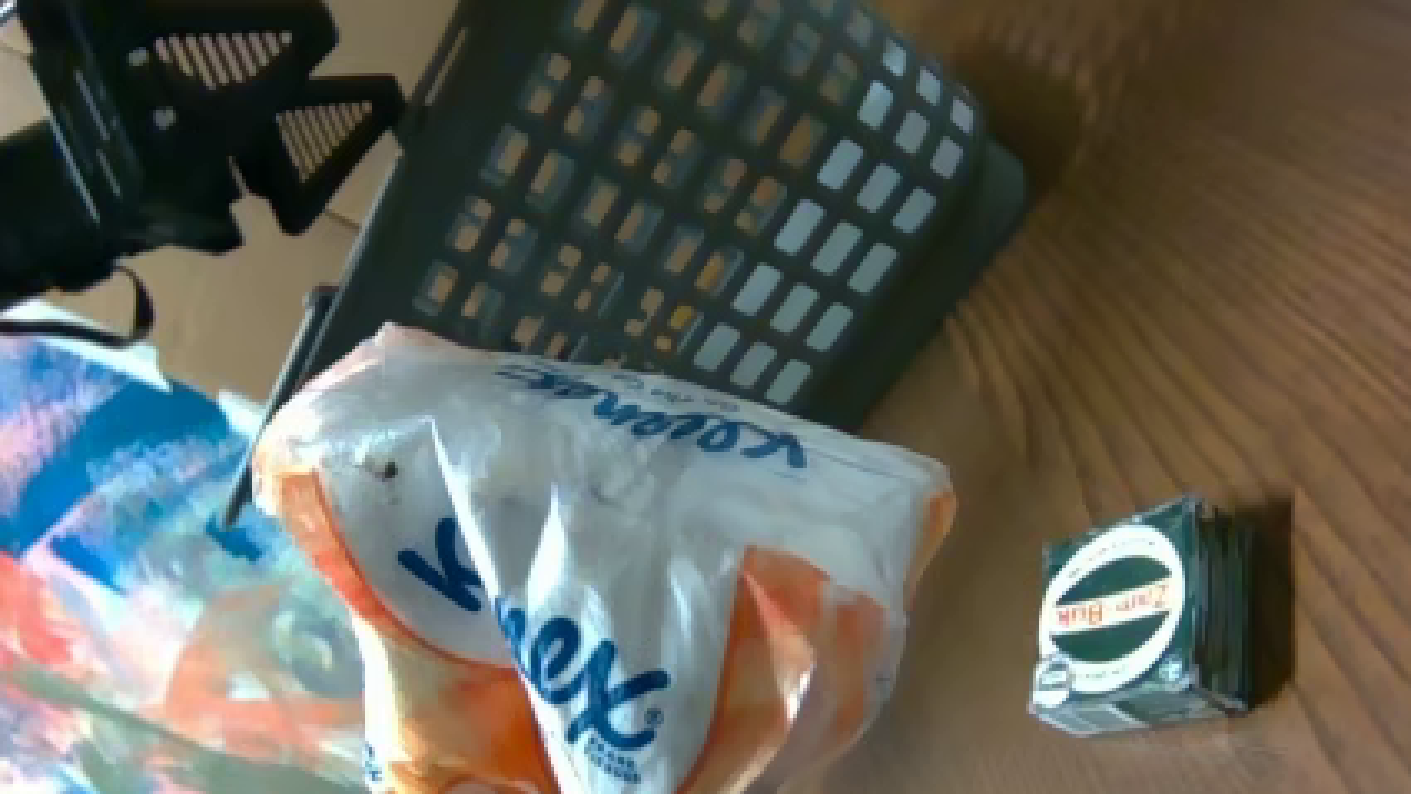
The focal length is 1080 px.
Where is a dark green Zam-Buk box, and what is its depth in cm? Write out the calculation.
Location: (1140, 662)
Edge pixels: (1140, 516), (1140, 725)
Span in the image = 725 - 516 = 209 px
True span ≈ 6.4 cm
Distance from the camera = focal length × true span / span in the image = 1080 × 6.4 / 209 = 33.1 cm
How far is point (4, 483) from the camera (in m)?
1.065
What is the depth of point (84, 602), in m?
1.144
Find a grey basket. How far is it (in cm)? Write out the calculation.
Location: (705, 197)
Edge pixels: (404, 131), (1020, 177)
Span in the image = √((1020 - 404)² + (177 - 131)²) = 618 px
True span ≈ 29.5 cm
Distance from the camera = focal length × true span / span in the image = 1080 × 29.5 / 618 = 51.6 cm
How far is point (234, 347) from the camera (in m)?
0.977
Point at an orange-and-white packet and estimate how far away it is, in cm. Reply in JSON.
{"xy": [619, 553], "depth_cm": 7.8}
